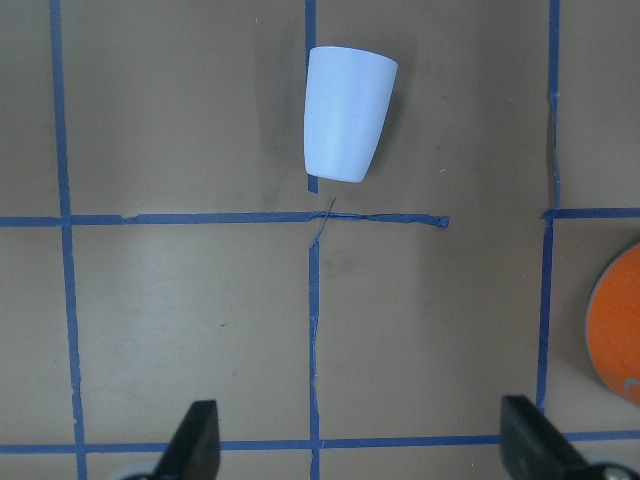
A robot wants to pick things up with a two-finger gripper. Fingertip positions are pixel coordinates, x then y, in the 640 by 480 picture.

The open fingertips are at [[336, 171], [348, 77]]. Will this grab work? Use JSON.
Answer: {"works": false, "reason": "too_narrow"}

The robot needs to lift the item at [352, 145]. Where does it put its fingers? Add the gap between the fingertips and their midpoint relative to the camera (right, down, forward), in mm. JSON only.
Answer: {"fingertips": [[293, 111], [391, 130]], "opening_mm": 90, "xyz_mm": [19, -109, 418]}

